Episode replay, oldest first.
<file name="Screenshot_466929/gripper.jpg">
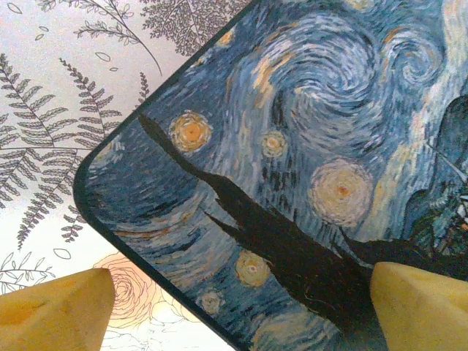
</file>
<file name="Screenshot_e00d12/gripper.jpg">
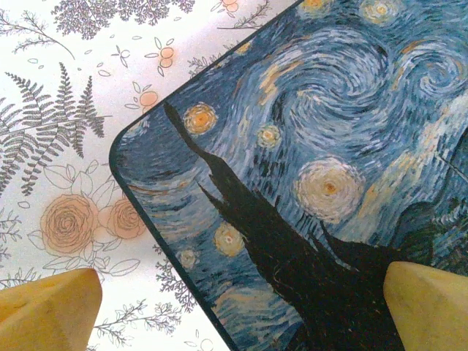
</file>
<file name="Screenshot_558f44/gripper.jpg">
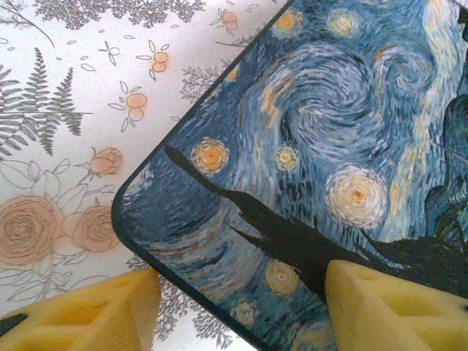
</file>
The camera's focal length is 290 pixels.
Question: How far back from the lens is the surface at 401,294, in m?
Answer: About 0.071 metres.

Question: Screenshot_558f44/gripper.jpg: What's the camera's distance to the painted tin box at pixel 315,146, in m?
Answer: Around 0.111 metres.

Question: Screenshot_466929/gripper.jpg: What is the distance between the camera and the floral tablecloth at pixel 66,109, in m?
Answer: That's 0.154 metres.

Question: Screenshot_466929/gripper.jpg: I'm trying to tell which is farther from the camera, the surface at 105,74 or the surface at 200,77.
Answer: The surface at 105,74 is farther.

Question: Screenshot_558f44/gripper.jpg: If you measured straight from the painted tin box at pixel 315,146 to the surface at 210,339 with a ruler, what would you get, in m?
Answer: They're about 0.115 metres apart.

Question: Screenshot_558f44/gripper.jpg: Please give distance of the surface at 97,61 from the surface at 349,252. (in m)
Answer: Somewhere around 0.193 metres.

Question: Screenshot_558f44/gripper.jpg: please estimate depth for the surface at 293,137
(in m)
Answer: Roughly 0.110 metres from the viewpoint.

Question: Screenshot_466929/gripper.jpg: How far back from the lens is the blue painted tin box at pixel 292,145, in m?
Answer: 0.095 metres from the camera.

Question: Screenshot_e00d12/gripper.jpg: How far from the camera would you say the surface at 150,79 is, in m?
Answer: Somewhere near 0.202 metres.

